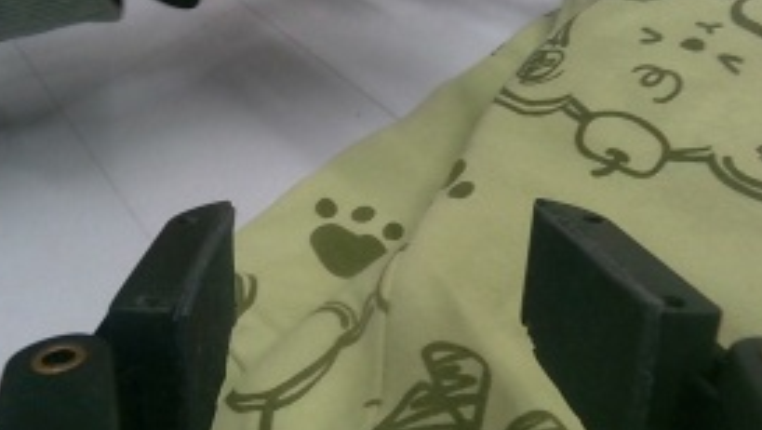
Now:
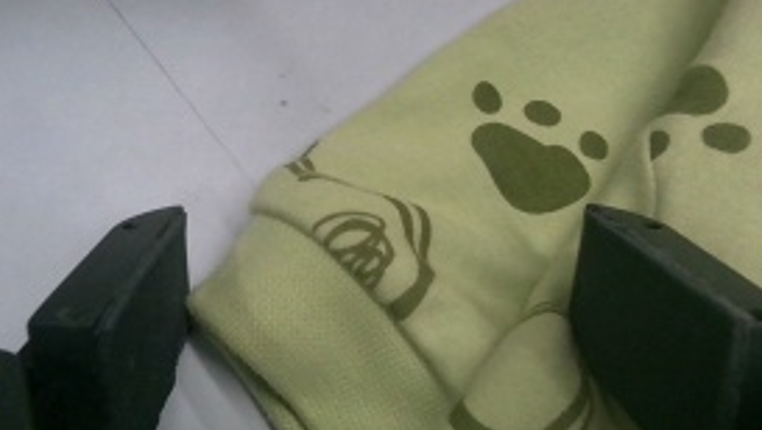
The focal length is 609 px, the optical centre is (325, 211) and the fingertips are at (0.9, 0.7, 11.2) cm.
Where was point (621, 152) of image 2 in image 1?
[410, 232]
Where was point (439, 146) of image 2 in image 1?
[287, 241]
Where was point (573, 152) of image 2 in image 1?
[378, 237]
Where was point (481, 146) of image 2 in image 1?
[316, 239]
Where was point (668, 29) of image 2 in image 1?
[448, 150]
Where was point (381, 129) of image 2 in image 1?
[253, 235]
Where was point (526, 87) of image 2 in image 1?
[354, 198]
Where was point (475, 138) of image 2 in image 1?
[314, 234]
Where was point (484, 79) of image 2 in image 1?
[325, 196]
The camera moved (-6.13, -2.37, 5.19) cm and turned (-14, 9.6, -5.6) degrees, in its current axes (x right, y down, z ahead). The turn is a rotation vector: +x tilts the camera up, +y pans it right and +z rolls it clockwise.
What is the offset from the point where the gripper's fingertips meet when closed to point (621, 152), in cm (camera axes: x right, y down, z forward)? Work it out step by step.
In image 1: (410, 232)
Lens distortion: small
With the camera's turn undone = (410, 232) rotated by (14, -9.6, 5.6) degrees = (313, 85)
Parallax in x = 313 − 621 = -308 px
Pixels from centre = 313 − 325 = -12 px
Depth = (focal length × move right − pixels from centre × move ahead) ÷ parallax = (609 × (-6.13) − (-12) × 5.19) ÷ (-308) = (-3733.17 − (-62.28)) ÷ (-308) = -3670.89 ÷ (-308) = 11.9 cm
Right of the camera = (x − centre x) × depth ÷ focal length = (621 − 325) × 11.9 ÷ 609 = 5.8 cm
Down from the camera = (y − centre y) × depth ÷ focal length = (152 − 211) × 11.9 ÷ 609 = -1.2 cm
Offset = (right, down, depth) − fingertips = (5.8, -1.2, 11.9) − (0.9, 0.7, 11.2) = (4.9, -1.9, 0.7) cm
Between the fingers? maybe
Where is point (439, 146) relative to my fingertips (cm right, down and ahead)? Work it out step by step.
In image 1: (287, 241)
Lens distortion: small
With the camera's turn undone = (287, 241) rotated by (14, -9.6, 5.6) degrees = (185, 80)
Parallax in x = 185 − 439 = -254 px
Pixels from centre = 185 − 325 = -140 px
Depth = (focal length × move right − pixels from centre × move ahead) ÷ parallax = (609 × (-6.13) − (-140) × 5.19) ÷ (-254) = (-3733.17 − (-726.6)) ÷ (-254) = -3006.57 ÷ (-254) = 11.8 cm
Right of the camera = (x − centre x) × depth ÷ focal length = (439 − 325) × 11.8 ÷ 609 = 2.2 cm
Down from the camera = (y − centre y) × depth ÷ focal length = (146 − 211) × 11.8 ÷ 609 = -1.3 cm
Offset = (right, down, depth) − fingertips = (2.2, -1.3, 11.8) − (0.9, 0.7, 11.2) = (1.3, -2.0, 0.6) cm
Between the fingers? maybe
